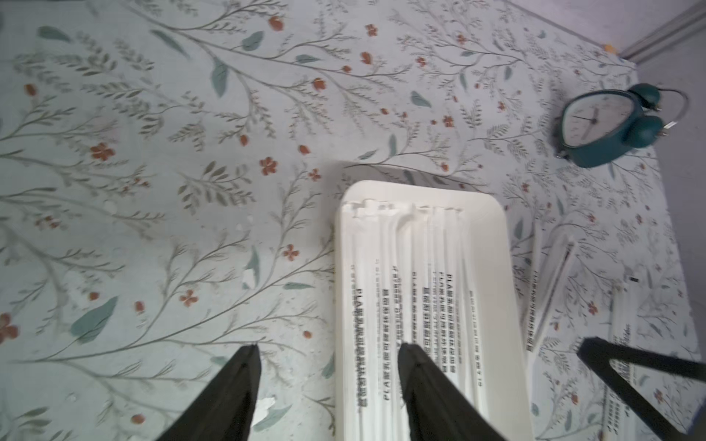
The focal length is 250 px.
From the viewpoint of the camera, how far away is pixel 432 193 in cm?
24.3

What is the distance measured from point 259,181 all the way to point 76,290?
145 mm

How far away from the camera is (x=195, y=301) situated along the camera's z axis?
19.2 centimetres

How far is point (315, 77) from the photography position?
262 mm

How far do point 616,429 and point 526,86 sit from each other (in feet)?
1.479

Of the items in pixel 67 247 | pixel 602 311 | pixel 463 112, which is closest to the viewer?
pixel 67 247

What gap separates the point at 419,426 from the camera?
0.080 metres

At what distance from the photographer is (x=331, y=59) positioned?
10.70 inches

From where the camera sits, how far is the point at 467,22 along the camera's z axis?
359mm

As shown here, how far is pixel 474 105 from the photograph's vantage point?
13.16 inches

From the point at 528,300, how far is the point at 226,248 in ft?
1.151

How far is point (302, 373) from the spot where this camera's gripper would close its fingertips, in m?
0.138

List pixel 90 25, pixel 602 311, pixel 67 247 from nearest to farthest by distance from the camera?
pixel 67 247 → pixel 90 25 → pixel 602 311

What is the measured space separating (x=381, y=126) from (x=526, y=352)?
0.301m

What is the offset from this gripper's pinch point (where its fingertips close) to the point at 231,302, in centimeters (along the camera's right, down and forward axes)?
(-8.8, 1.3, 10.5)

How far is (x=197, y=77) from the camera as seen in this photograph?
222 mm

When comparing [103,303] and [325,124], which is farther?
[325,124]

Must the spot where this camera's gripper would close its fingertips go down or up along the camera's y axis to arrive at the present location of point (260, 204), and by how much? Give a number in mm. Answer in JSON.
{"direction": "up", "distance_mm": 62}

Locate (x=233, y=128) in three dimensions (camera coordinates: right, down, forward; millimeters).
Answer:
(-96, -76, 225)

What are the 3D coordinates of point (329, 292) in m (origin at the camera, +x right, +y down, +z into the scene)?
(-0.009, 0.064, 0.227)

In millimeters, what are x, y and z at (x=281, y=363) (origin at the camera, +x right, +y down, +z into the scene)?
(-47, 113, 204)

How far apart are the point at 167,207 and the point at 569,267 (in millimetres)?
484

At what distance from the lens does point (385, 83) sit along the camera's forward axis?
291 millimetres

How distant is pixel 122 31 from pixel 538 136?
1.666 ft

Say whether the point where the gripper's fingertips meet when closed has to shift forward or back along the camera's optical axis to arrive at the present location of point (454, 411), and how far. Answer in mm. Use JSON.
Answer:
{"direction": "back", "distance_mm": 35}

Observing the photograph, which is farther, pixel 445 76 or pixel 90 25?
pixel 445 76

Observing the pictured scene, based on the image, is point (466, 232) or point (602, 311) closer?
point (466, 232)
